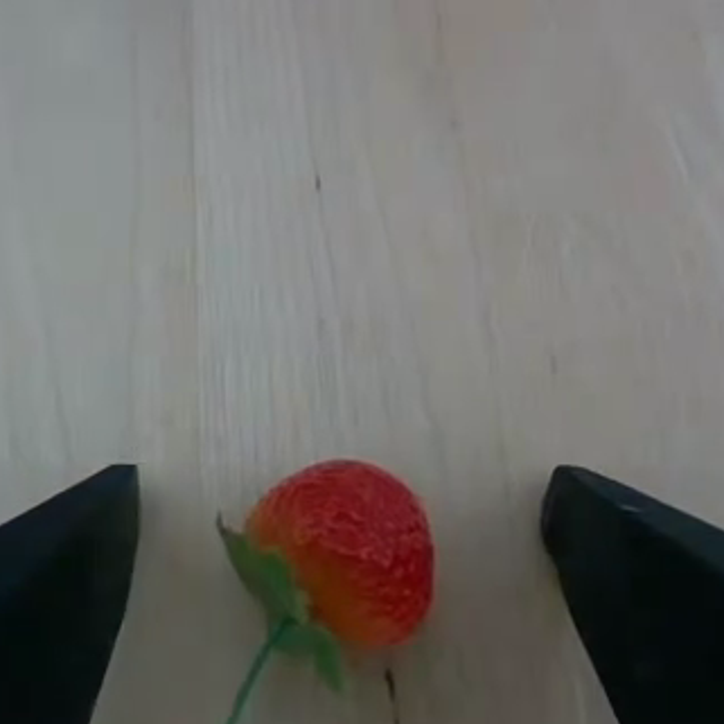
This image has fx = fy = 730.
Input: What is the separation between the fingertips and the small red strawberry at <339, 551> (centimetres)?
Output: about 1.7 centimetres
